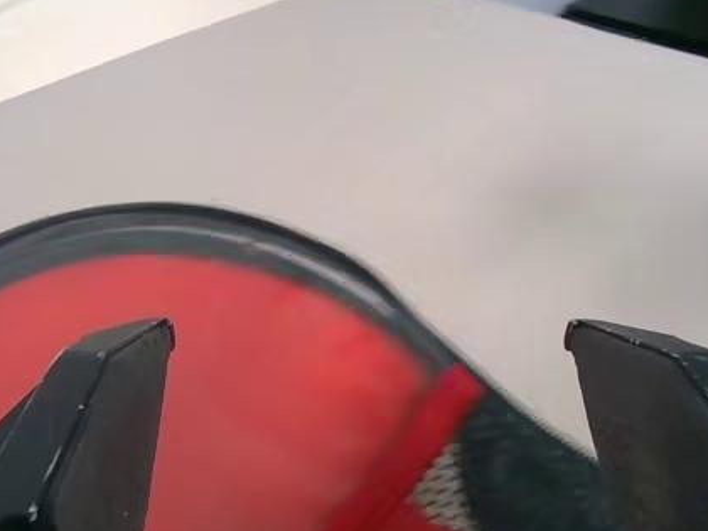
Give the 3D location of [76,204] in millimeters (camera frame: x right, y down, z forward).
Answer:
(-129, -28, 306)

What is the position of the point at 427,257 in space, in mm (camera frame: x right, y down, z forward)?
(32, -3, 296)

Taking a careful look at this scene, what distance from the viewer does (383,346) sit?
22.9 cm

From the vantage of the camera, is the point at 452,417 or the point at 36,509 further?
the point at 452,417

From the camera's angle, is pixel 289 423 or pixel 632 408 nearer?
pixel 632 408

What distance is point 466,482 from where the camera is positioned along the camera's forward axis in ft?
0.603

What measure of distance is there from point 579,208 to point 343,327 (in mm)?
167

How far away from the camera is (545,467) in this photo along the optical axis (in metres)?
0.190

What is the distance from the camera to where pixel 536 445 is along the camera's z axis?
19.6cm

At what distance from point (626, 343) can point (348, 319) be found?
15.4 centimetres

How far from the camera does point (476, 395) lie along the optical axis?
0.208m

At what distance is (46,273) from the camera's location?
23.8 centimetres

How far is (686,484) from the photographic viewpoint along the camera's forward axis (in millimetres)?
74

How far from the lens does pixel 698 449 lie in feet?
0.237

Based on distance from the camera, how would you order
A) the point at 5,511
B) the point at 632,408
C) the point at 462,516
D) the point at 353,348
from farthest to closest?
1. the point at 353,348
2. the point at 462,516
3. the point at 632,408
4. the point at 5,511

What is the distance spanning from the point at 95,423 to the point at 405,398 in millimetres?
150

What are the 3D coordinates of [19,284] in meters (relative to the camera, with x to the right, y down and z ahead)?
(-0.120, 0.007, 0.233)

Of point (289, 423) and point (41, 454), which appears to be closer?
point (41, 454)

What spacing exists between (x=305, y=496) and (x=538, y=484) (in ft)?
0.211

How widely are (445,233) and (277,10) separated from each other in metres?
0.338

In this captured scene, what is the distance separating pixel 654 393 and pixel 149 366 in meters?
0.066

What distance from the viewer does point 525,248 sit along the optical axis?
12.16 inches

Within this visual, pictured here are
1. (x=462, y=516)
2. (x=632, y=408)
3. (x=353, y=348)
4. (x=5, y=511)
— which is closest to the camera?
(x=5, y=511)
